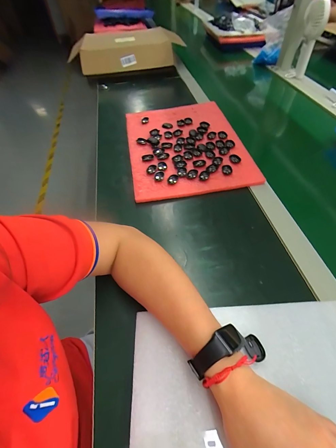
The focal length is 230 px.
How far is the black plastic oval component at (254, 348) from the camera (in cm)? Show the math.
Edges: (246, 335), (262, 361)
Actual span: about 3.5 cm
Span in pixels = sqrt((262 - 246)^2 + (361 - 335)^2) = 31 px
Depth = focal length * actual span / span in pixels = 230 * 3.5 / 31 = 26.0 cm
